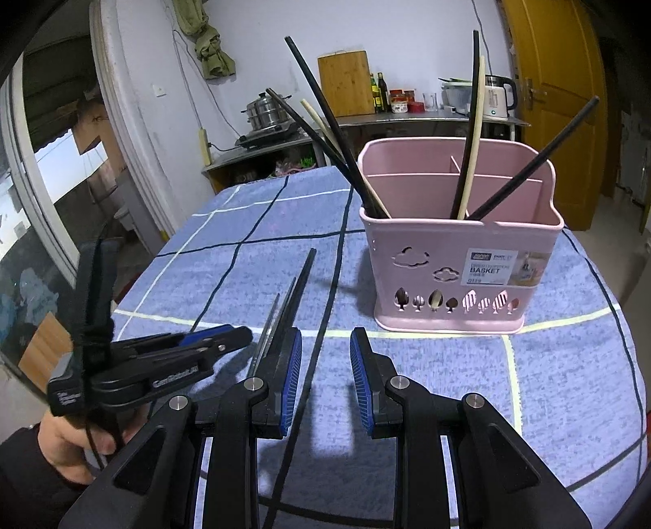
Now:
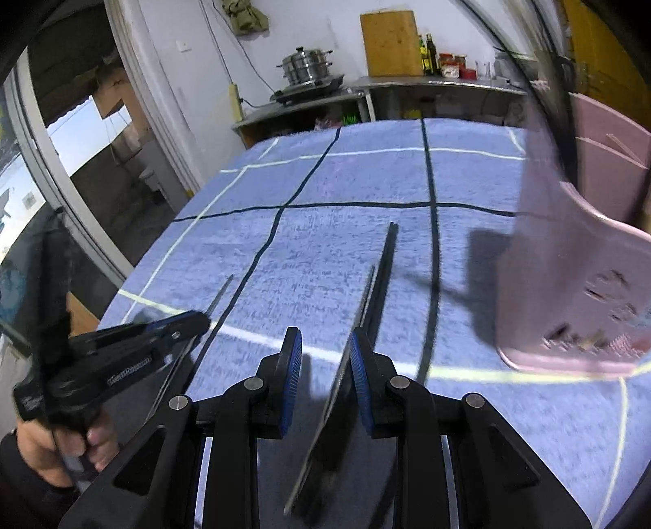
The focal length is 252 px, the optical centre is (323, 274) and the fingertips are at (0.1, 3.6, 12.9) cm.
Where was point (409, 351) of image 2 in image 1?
[313, 323]
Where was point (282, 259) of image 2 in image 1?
[239, 278]
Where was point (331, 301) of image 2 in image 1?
[268, 300]
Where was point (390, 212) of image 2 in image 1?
[313, 241]
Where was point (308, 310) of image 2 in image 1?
[254, 307]
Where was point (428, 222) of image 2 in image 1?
[336, 245]
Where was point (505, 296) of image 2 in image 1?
[379, 284]
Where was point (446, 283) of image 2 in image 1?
[342, 282]
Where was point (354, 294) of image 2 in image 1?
[282, 295]
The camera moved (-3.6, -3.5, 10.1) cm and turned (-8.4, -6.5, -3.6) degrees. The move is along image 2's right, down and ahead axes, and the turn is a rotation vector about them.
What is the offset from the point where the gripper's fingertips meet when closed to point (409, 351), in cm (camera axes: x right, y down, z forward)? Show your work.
Match in image 1: (313, 323)
Lens distortion: too large to triangulate
Depth by eye ≈ 14.0 cm
Right of the camera ≈ 5.2 cm
Down from the camera ≈ 4.6 cm
Offset = (right, down, depth) − fingertips = (5.2, 4.6, 14.0) − (0.1, 3.6, 12.9) = (5.1, 1.0, 1.1) cm
Would the fingertips close on that exact spot? no
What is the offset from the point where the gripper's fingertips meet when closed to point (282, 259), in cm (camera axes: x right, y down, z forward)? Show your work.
Match in image 1: (239, 278)
Lens distortion: small
Corrected for the turn = (239, 278) rotated by (8.4, 6.5, 3.6) degrees = (270, 237)
Disparity in y = 237 − 259 = -22 px
Pixels from centre = 237 − 274 = -37 px
Depth = (focal length × move down − pixels from centre × move ahead) ÷ disparity = (252 × (-3.5) − (-37) × 10.1) ÷ (-22) = (-882 − (-373.7)) ÷ (-22) = -508.3 ÷ (-22) = 23.1 cm
Right of the camera = (x − centre x) × depth ÷ focal length = (282 − 323) × 23.1 ÷ 252 = -3.8 cm
Down from the camera = (y − centre y) × depth ÷ focal length = (259 − 274) × 23.1 ÷ 252 = -1.4 cm
Offset = (right, down, depth) − fingertips = (-3.8, -1.4, 23.1) − (0.1, 3.6, 12.9) = (-3.9, -5.0, 10.2) cm
Would the fingertips close on that exact spot? no
